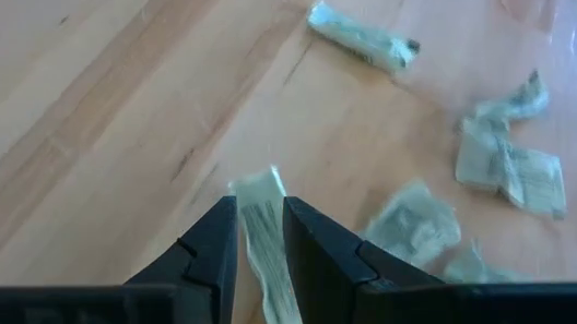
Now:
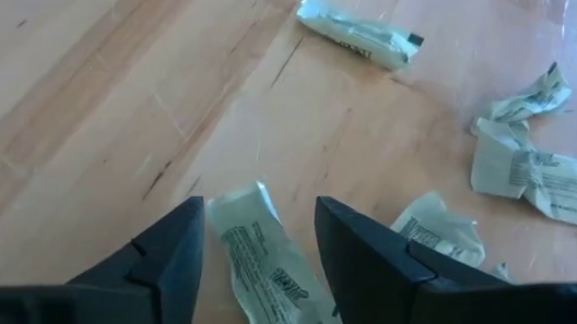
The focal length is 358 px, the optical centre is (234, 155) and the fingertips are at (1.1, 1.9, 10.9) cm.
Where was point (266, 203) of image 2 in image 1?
[277, 185]
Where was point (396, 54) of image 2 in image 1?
[395, 59]
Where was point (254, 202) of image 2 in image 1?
[267, 184]
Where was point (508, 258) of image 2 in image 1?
[482, 237]
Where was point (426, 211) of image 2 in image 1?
[413, 197]
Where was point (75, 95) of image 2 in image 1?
[113, 87]
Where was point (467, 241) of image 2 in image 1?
[446, 223]
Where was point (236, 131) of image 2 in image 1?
[252, 124]
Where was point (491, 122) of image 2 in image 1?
[475, 121]
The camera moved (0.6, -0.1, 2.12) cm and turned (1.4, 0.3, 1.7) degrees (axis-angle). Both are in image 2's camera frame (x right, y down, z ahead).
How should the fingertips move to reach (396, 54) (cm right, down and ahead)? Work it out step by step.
In image 1: (395, 59)
Lens distortion: small
With the camera's turn undone = (395, 59) rotated by (-1.4, -0.3, -1.7) degrees = (389, 64)
Disparity in y = 64 - 54 = 10 px
Pixels from centre = 64 - 155 = -91 px
Depth = (focal length * move down - pixels from centre * move ahead) / disparity = (358 * (-0.1) - (-91) * 2.12) / 10 = (-35.8 - (-192.92)) / 10 = 157.12 / 10 = 15.7 cm
Right of the camera = (x - centre x) * depth / focal length = (396 - 234) * 15.7 / 358 = 7.1 cm
Down from the camera = (y - centre y) * depth / focal length = (54 - 155) * 15.7 / 358 = -4.4 cm
From the fingertips = (right, down, depth) - fingertips = (7.1, -4.4, 15.7) - (1.1, 1.9, 10.9) = (6.0, -6.3, 4.8) cm
Would the fingertips close on that exact spot? no
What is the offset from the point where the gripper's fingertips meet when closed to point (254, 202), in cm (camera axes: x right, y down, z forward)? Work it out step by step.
In image 1: (267, 184)
Lens distortion: small
With the camera's turn undone = (267, 184) rotated by (-1.4, -0.3, -1.7) degrees = (266, 192)
Disparity in x = 266 - 254 = 12 px
Pixels from centre = 266 - 234 = 32 px
Depth = (focal length * move right - pixels from centre * move ahead) / disparity = (358 * 0.6 - 32 * 2.12) / 12 = (214.8 - 67.84) / 12 = 146.96 / 12 = 12.2 cm
Right of the camera = (x - centre x) * depth / focal length = (254 - 234) * 12.2 / 358 = 0.7 cm
Down from the camera = (y - centre y) * depth / focal length = (202 - 155) * 12.2 / 358 = 1.6 cm
From the fingertips = (right, down, depth) - fingertips = (0.7, 1.6, 12.2) - (1.1, 1.9, 10.9) = (-0.4, -0.3, 1.3) cm
Would the fingertips close on that exact spot? maybe
